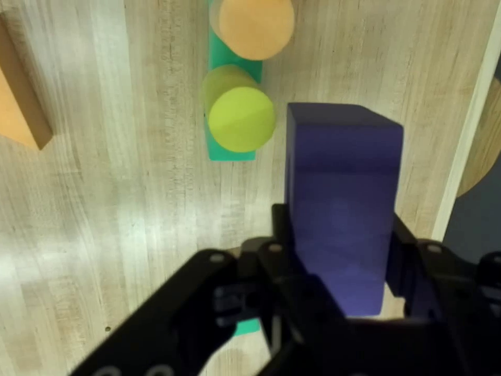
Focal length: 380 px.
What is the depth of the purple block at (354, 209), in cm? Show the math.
Physical size ≈ 3.9 cm
Edge pixels: (290, 207), (393, 211)
Size in pixels = √((393 − 290)² + (211 − 207)²) = 103 px
Depth = focal length × physical size ÷ size in pixels = 380 × 3.9 ÷ 103 = 14.4 cm
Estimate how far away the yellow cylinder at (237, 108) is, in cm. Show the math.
Physical size ≈ 3.7 cm
Edge pixels: (206, 114), (272, 102)
Size in pixels = √((272 − 206)² + (114 − 102)²) = 67 px
Depth = focal length × physical size ÷ size in pixels = 380 × 3.7 ÷ 67 = 21.0 cm
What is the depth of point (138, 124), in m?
0.358
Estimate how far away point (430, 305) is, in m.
0.103
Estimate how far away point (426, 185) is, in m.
0.457
